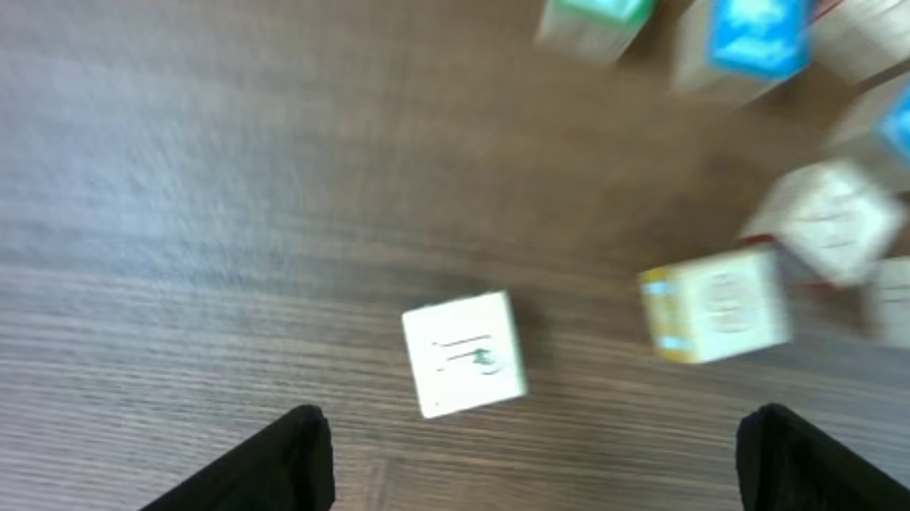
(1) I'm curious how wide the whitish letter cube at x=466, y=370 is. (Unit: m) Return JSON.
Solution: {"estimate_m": 0.029}
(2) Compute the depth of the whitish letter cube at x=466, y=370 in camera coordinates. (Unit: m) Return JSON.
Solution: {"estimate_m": 0.171}
